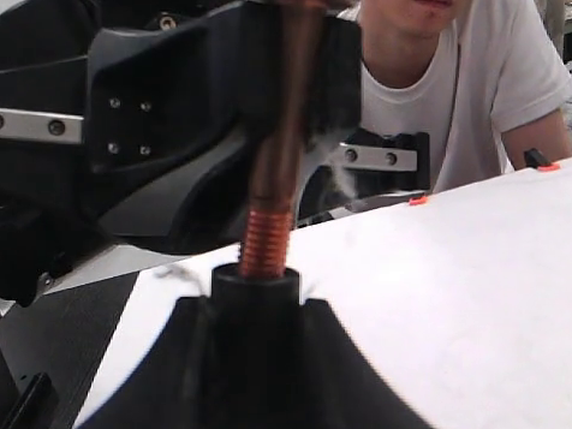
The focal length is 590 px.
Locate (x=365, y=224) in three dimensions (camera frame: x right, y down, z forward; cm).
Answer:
(8.6, 1.0, 64.3)

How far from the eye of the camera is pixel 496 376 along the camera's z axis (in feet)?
1.173

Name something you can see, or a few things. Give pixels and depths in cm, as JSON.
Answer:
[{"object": "black sleeve", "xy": [249, 380], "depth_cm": 10.4}, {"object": "upright copper bolt", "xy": [284, 114], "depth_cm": 10.2}]

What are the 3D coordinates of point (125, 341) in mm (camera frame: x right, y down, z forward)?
(-139, 110, 509)

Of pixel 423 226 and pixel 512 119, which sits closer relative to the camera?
pixel 423 226

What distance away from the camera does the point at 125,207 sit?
0.487 feet

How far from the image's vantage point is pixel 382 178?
19.7 centimetres

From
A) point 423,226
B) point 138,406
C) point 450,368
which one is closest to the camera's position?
point 138,406

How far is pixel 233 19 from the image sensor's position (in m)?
0.100

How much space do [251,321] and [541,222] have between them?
19.51 inches

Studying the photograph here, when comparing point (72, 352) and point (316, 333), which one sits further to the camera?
point (72, 352)

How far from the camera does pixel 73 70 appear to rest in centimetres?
15.3

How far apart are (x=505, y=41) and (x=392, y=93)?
140 millimetres

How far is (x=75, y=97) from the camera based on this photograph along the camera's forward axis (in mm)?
153

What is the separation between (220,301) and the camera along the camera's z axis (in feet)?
0.350

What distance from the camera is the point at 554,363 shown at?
1.174ft

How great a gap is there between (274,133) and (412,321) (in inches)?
14.03
